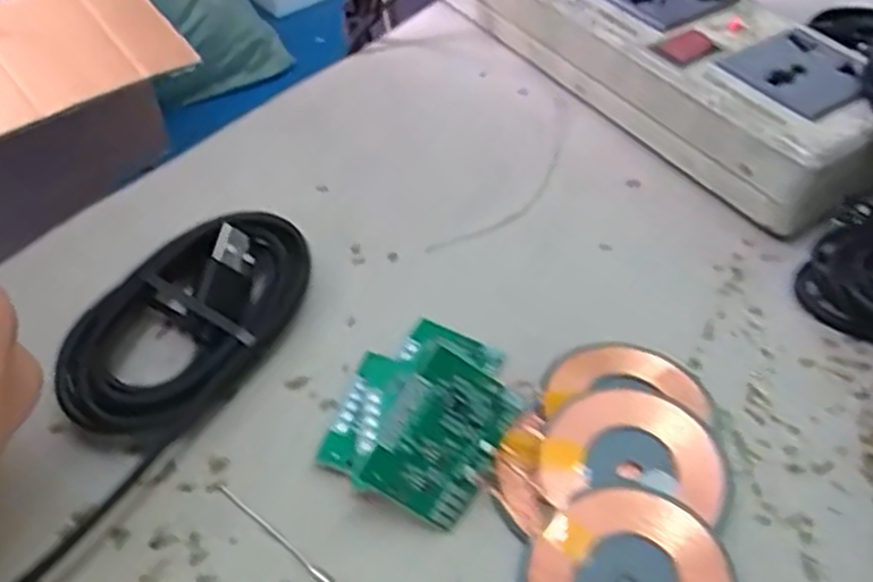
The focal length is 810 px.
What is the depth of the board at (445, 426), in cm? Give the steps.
Endpoints: (476, 365), (404, 508)
Physical size ≈ 3.5 cm
Apparent size = √((476 - 404)² + (508 - 365)²) = 160 px
Distance = focal length × physical size / apparent size = 810 × 3.5 / 160 = 17.7 cm
